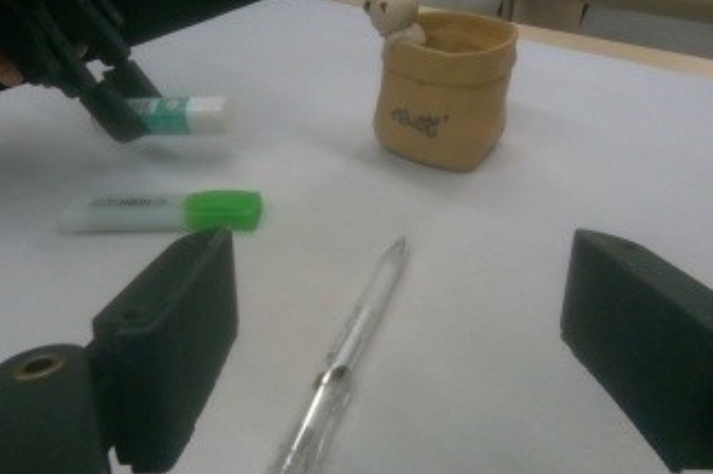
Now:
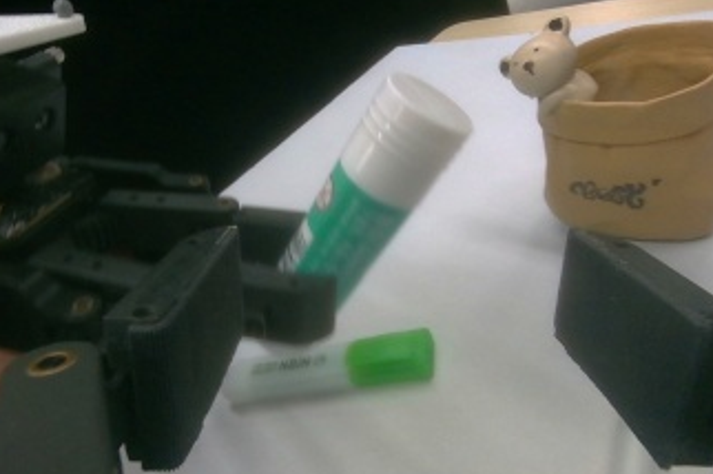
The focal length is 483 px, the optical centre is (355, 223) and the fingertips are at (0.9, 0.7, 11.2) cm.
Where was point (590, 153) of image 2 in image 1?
[409, 87]
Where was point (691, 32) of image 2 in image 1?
[493, 25]
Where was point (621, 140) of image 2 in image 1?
[430, 80]
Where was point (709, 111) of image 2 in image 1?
[486, 74]
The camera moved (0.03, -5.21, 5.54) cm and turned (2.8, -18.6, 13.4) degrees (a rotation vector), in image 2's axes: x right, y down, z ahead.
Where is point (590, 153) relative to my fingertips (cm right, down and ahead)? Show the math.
Same point in image 1: (409, 87)
Lens distortion: small
With the camera's turn undone = (409, 87) rotated by (-2.8, 18.6, -13.4) degrees = (542, 73)
Disparity in y = 73 − 153 = -80 px
Pixels from centre = 73 − 223 = -150 px
Depth = (focal length × move down − pixels from centre × move ahead) ÷ disparity = (483 × (-5.21) − (-150) × 5.54) ÷ (-80) = (-2516.43 − (-831)) ÷ (-80) = -1685.43 ÷ (-80) = 21.1 cm
Right of the camera = (x − centre x) × depth ÷ focal length = (590 − 355) × 21.1 ÷ 483 = 10.3 cm
Down from the camera = (y − centre y) × depth ÷ focal length = (153 − 223) × 21.1 ÷ 483 = -3.1 cm
Offset = (right, down, depth) − fingertips = (10.3, -3.1, 21.1) − (0.9, 0.7, 11.2) = (9.4, -3.8, 9.9) cm
Between the fingers? no
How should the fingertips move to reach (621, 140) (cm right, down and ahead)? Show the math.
Same point in image 1: (430, 80)
Lens distortion: small
With the camera's turn undone = (430, 80) rotated by (-2.8, 18.6, -13.4) degrees = (564, 59)
Disparity in y = 59 − 140 = -81 px
Pixels from centre = 59 − 223 = -164 px
Depth = (focal length × move down − pixels from centre × move ahead) ÷ disparity = (483 × (-5.21) − (-164) × 5.54) ÷ (-81) = (-2516.43 − (-908.56)) ÷ (-81) = -1607.87 ÷ (-81) = 19.9 cm
Right of the camera = (x − centre x) × depth ÷ focal length = (621 − 355) × 19.9 ÷ 483 = 11.0 cm
Down from the camera = (y − centre y) × depth ÷ focal length = (140 − 223) × 19.9 ÷ 483 = -3.4 cm
Offset = (right, down, depth) − fingertips = (11.0, -3.4, 19.9) − (0.9, 0.7, 11.2) = (10.1, -4.1, 8.7) cm
Between the fingers? no
